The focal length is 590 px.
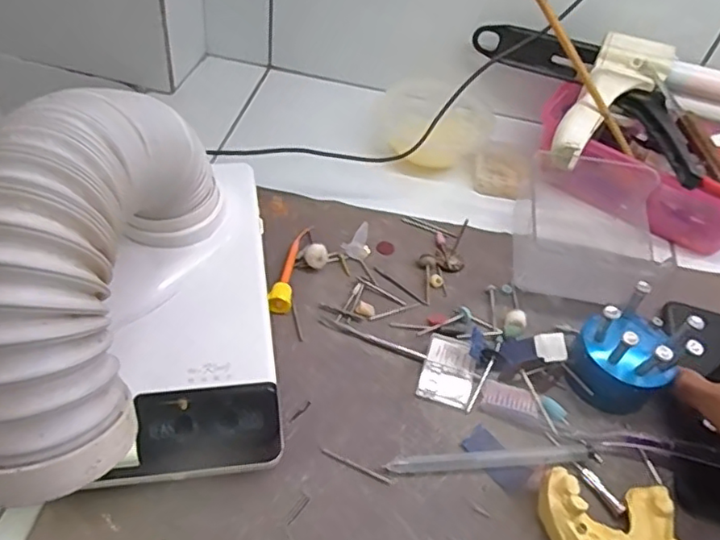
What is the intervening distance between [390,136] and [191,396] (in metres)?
0.341

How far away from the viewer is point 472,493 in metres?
0.357

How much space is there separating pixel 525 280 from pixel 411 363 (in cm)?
12.1

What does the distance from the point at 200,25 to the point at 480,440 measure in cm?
49.3

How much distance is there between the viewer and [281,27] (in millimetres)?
612

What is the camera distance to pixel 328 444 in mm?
359

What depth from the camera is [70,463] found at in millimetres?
184

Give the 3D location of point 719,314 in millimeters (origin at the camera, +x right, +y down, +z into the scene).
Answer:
(276, 35, 482)

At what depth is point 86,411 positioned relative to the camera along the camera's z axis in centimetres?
19.0

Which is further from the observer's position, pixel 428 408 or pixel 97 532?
pixel 428 408

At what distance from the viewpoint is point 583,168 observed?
476 millimetres

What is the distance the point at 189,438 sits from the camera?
0.294 meters

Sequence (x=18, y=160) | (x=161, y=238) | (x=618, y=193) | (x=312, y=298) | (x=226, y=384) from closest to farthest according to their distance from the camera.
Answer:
(x=18, y=160) → (x=226, y=384) → (x=161, y=238) → (x=312, y=298) → (x=618, y=193)

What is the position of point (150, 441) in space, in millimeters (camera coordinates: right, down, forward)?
(-106, 87, 292)

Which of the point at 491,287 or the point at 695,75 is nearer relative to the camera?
the point at 491,287

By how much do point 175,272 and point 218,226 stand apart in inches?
1.60

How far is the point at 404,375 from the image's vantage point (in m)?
0.401

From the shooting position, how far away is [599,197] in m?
0.486

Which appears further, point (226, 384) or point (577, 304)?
point (577, 304)

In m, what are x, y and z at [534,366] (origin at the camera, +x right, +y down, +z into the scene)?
(0.113, 0.063, 0.397)

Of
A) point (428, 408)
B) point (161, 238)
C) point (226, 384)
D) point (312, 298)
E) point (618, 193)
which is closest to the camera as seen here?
point (226, 384)

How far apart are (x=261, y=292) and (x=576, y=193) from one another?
274mm
